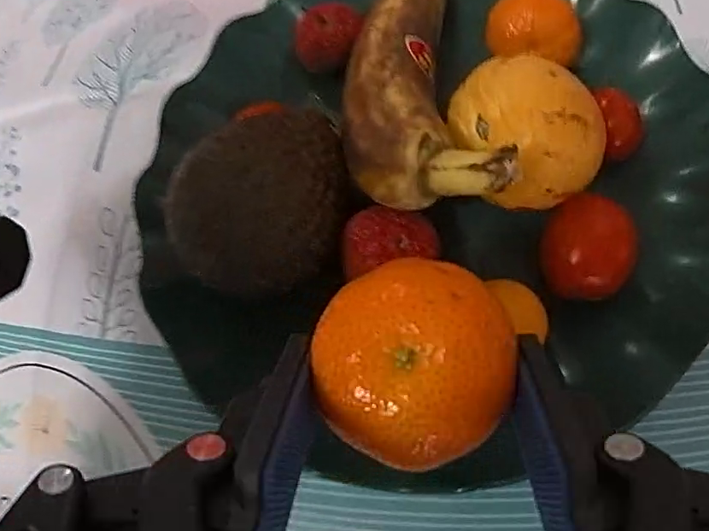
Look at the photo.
After turning the picture upside down, would the banana end up nearer the bottom edge than the orange seen at (x=413, y=346)? yes
If the photo were rotated 90 degrees clockwise, which would be further left: the orange seen at (x=413, y=346) or the banana? the orange
